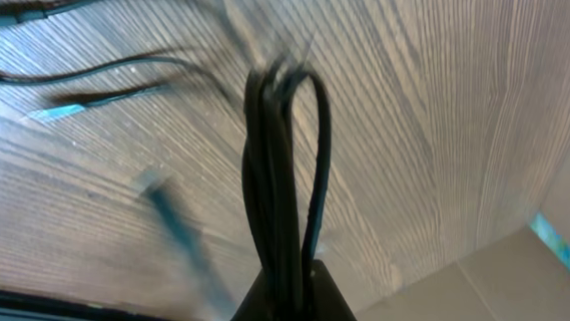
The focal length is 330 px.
From the viewpoint of this shot, is pixel 472,47 under 15 cm away?
a: Yes
b: No
-> b
Find the depth of pixel 430,159.
a: 43.3 cm
b: 110.3 cm
c: 176.0 cm
d: 69.1 cm
-> a
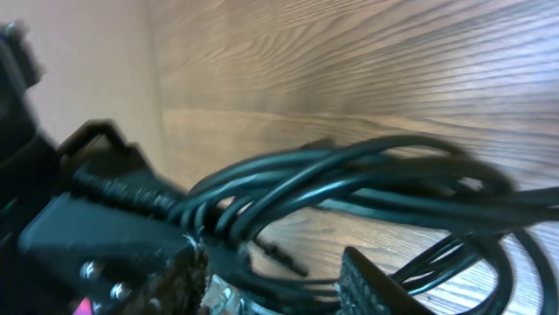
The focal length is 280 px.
From the viewpoint of this shot, is pixel 227,191 under 18 cm away?
a: No
b: Yes
-> b
Find the depth of pixel 133,256.
a: 5.4 cm
b: 2.8 cm
c: 20.6 cm
d: 10.5 cm
-> d
